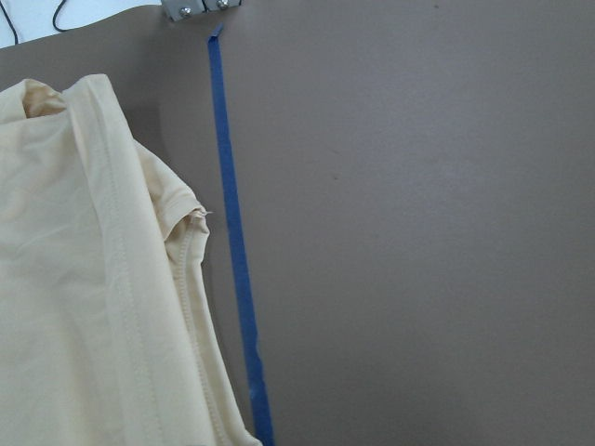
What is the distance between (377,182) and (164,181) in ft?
0.502

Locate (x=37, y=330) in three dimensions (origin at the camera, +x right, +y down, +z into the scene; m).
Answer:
(-0.169, 0.071, 0.278)

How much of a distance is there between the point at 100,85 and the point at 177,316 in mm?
192

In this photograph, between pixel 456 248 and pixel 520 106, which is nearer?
pixel 456 248

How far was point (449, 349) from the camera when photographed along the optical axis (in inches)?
9.41

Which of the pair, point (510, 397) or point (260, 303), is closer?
point (510, 397)

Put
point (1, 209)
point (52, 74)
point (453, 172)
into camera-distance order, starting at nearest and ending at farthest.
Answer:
point (453, 172), point (1, 209), point (52, 74)

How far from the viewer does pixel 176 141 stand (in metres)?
0.330

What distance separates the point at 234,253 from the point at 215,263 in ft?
0.047

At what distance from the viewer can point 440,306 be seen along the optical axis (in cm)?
25.0

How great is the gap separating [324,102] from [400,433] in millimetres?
226

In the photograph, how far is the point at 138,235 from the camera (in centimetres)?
27.8

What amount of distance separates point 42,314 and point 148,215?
9.6 centimetres

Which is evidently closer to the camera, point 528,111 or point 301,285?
point 301,285

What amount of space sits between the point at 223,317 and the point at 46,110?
0.770 ft

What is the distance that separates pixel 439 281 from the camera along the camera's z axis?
0.256 m

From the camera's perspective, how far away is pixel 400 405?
229 millimetres

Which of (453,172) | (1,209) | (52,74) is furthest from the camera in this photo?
(52,74)

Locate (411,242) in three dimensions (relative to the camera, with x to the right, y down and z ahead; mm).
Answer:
(70, 13, 268)

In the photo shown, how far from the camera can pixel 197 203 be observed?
0.961 feet

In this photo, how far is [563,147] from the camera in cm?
28.1

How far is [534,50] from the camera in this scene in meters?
0.316

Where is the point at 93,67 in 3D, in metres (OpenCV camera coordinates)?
(-0.180, -0.136, 0.377)
